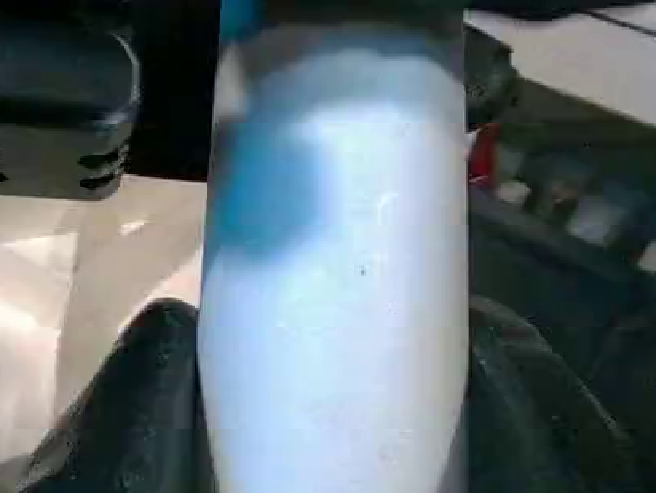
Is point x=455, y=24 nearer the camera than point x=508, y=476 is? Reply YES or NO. NO
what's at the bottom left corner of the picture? a dark gripper finger
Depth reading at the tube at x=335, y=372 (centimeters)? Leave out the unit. 8
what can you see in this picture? a big pale rounded object with a blurry blue patch, dark gripper parts on both sides, a shiny beige surface and some blurry clutter.
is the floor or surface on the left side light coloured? yes, it's light beige
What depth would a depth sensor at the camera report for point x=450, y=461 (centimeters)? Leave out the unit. 8
